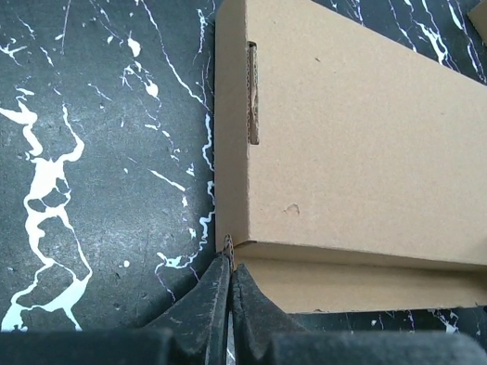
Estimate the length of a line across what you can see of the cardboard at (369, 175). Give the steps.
True size: about 15.0 cm
Edge pixels: (369, 30), (369, 309)
Apparent size = 309 - 30 = 279 px
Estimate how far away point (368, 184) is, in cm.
17.4
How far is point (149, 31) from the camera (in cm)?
17.5
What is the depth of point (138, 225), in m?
0.151
